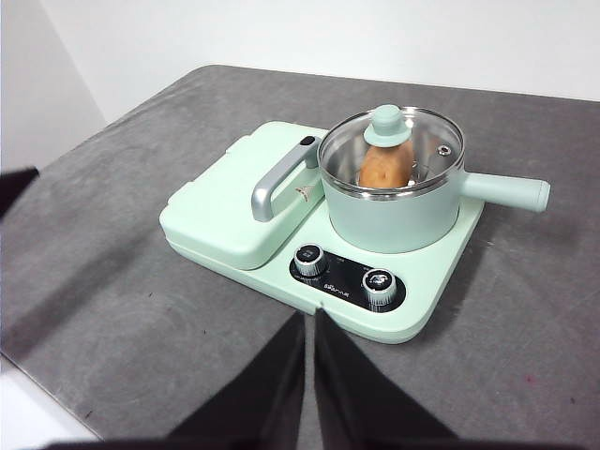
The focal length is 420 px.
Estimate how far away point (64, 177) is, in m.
0.830
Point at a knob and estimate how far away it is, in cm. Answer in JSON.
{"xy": [309, 257], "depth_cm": 45.8}
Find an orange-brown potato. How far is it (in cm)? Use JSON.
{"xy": [386, 168], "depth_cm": 44.9}
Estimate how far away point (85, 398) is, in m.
0.468
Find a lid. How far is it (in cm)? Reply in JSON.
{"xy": [388, 126], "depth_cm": 42.7}
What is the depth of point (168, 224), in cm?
52.9
